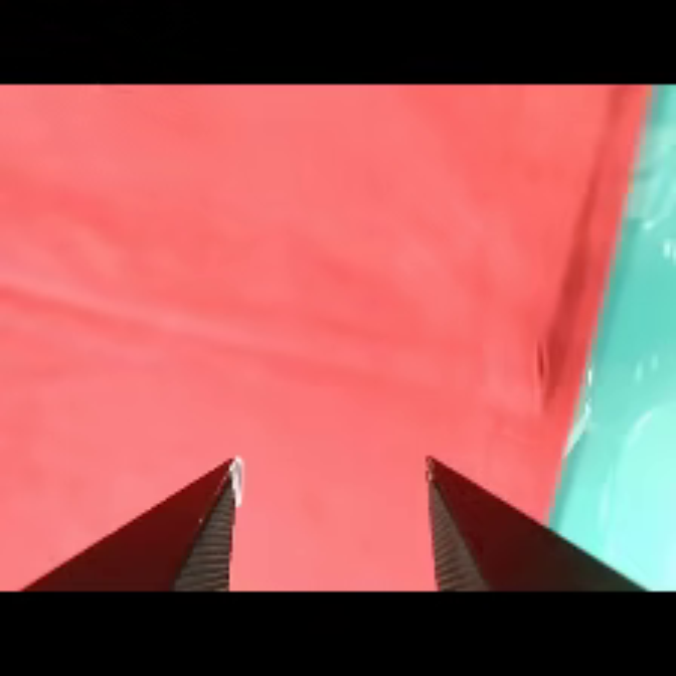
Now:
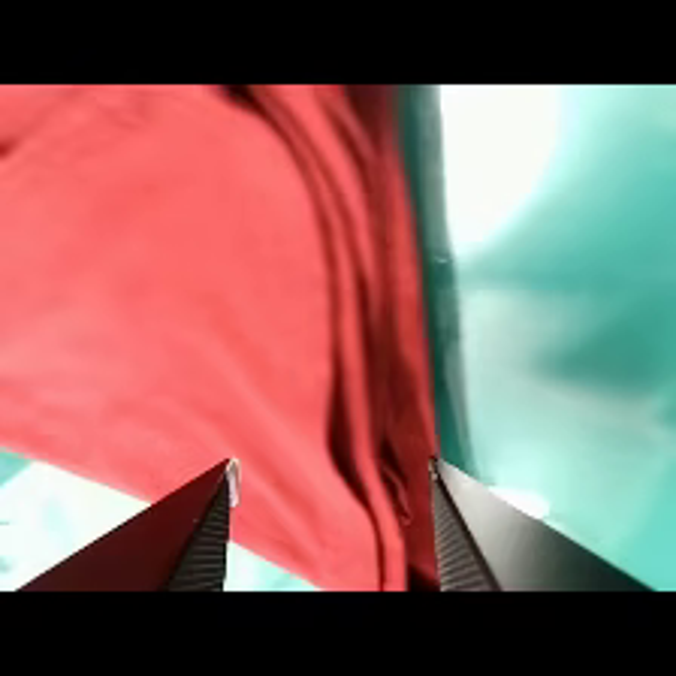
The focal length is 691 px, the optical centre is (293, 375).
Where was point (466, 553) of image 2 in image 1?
on the gripper
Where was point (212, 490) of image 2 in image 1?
on the gripper
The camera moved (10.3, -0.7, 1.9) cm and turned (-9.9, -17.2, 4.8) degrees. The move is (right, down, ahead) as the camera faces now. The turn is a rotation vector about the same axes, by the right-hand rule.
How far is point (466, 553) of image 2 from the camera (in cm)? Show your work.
Match in image 1: it moves with the camera, so can't triangulate
Estimated depth ~ 14.9 cm
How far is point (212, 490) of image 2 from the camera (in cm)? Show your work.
Match in image 1: it moves with the camera, so can't triangulate
Estimated depth ~ 14.2 cm
